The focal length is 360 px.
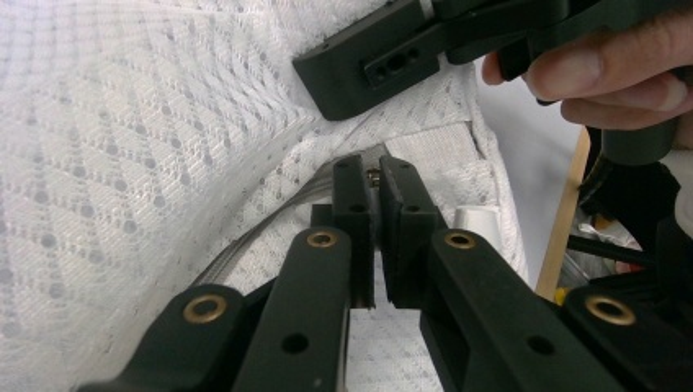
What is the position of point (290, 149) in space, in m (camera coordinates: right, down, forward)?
(-0.020, -0.017, 0.127)

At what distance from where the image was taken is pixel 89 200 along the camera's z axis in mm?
98

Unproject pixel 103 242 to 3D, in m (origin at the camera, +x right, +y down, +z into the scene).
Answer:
(-0.066, 0.013, 0.096)

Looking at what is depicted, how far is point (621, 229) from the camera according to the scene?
145.4cm

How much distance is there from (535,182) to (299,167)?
16.2 cm

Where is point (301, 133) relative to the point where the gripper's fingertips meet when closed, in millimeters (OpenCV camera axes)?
(-21, -18, 19)

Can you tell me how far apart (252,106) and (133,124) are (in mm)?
36

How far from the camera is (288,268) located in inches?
2.63

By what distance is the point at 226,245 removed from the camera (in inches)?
4.59

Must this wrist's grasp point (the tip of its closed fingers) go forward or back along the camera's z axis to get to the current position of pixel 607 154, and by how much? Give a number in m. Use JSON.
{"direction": "forward", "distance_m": 0.057}

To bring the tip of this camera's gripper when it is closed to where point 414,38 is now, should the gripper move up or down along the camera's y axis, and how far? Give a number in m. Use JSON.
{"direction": "up", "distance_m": 0.041}

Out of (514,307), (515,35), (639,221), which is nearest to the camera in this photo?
(514,307)

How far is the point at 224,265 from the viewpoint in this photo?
108 mm

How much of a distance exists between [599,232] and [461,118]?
5.786 ft

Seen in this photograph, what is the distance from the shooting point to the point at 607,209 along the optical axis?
1.48 m

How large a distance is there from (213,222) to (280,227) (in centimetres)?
2.2

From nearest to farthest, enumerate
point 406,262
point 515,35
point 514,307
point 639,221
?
1. point 514,307
2. point 406,262
3. point 515,35
4. point 639,221

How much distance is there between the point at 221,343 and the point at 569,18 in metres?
0.12

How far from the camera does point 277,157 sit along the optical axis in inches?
4.92

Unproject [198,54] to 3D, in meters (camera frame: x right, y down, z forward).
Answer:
(-0.050, -0.048, 0.120)

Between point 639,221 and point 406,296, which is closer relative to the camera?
point 406,296

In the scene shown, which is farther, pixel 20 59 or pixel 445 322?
pixel 20 59

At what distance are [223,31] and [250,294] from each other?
0.308ft

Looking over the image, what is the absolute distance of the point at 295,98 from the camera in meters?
0.12

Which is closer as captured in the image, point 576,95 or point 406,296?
point 406,296

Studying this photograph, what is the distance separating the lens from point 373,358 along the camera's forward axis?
118mm

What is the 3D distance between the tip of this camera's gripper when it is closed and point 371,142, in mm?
26
